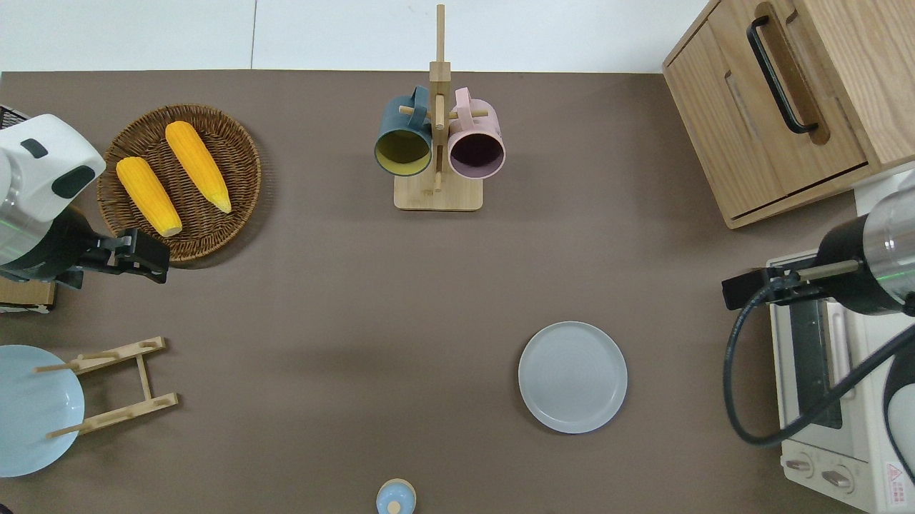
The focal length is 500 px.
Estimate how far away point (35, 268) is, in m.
0.411
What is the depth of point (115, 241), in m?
0.465
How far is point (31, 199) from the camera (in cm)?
36.6
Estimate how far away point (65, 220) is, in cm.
41.7
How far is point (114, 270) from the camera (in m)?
0.485
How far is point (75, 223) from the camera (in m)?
0.431
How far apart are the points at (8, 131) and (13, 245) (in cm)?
9.1
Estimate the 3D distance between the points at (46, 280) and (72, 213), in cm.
12.9
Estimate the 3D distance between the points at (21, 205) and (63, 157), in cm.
4.7
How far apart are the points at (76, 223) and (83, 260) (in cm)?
5.2
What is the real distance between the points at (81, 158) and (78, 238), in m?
0.082
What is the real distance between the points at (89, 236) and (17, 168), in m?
0.094
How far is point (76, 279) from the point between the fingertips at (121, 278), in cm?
4.3
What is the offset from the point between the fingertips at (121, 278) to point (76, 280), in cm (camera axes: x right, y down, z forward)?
-4.1, 0.3, -1.1
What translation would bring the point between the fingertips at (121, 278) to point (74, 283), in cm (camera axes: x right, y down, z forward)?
-4.1, 0.6, -1.4
